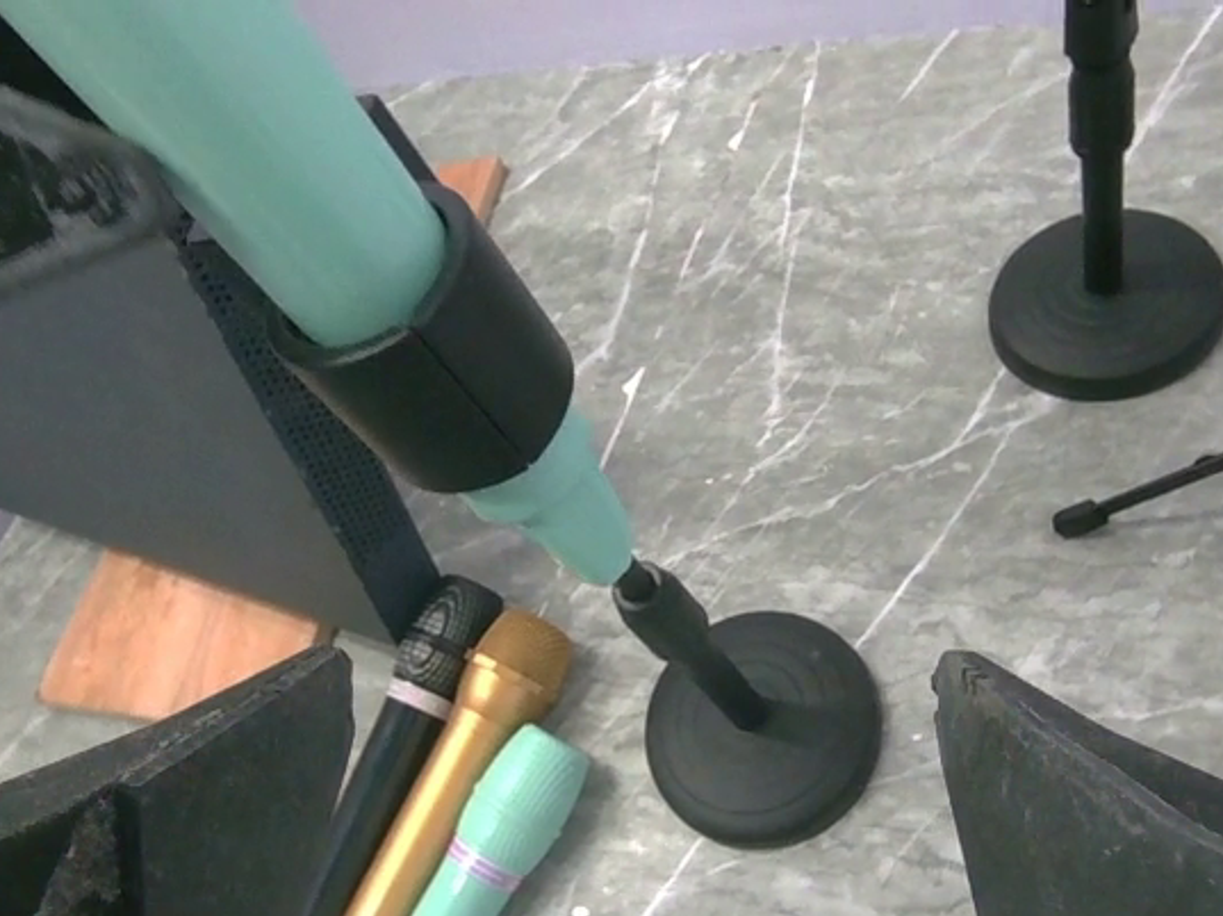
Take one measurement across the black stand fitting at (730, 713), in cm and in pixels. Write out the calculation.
Actual size: about 10.2 cm
Endpoints: (692, 825), (765, 614)
Size in pixels = sqrt((765 - 692)^2 + (825 - 614)^2) = 223 px
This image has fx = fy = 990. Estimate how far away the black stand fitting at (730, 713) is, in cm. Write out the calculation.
Distance from the camera = focal length * actual size / size in pixels = 990 * 10.2 / 223 = 45.3 cm
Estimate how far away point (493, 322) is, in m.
0.179
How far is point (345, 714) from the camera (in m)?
0.147
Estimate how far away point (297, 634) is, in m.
0.576
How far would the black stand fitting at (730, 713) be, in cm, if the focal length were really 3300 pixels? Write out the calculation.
Distance from the camera = focal length * actual size / size in pixels = 3300 * 10.2 / 223 = 150.9 cm
